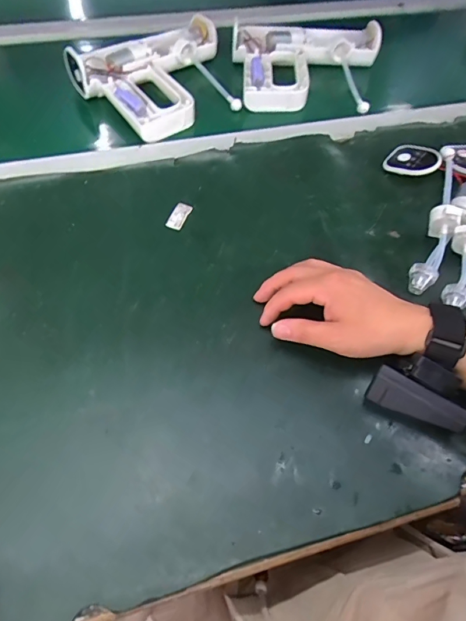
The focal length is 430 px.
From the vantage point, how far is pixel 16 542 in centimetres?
27.1

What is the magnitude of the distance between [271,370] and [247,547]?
131 mm

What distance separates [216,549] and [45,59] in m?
0.621

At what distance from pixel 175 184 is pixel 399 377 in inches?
11.94

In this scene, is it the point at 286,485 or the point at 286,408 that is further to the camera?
the point at 286,408

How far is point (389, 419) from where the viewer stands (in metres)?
0.335

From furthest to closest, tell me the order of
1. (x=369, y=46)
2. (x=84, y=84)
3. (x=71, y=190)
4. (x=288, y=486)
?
(x=369, y=46) → (x=84, y=84) → (x=71, y=190) → (x=288, y=486)

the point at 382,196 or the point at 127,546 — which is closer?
the point at 127,546

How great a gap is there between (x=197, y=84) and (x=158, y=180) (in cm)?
21.6

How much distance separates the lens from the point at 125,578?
0.265 m

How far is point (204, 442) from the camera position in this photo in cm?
31.8

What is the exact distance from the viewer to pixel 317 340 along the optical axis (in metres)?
0.336

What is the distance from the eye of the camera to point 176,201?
45.8 cm

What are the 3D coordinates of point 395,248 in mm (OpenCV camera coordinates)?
(165, -63, 437)

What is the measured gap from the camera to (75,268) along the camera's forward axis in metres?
0.403

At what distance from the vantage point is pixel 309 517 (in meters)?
0.293

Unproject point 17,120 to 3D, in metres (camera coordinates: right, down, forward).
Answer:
(-0.289, -0.255, 0.580)

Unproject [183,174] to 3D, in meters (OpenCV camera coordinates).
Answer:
(-0.054, -0.150, 0.474)

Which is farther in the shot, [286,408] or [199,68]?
[199,68]

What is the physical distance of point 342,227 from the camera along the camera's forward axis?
44.1cm

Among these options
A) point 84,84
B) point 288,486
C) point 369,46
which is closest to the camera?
point 288,486

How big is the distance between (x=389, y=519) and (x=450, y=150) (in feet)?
1.340

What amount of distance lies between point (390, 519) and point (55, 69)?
2.096ft
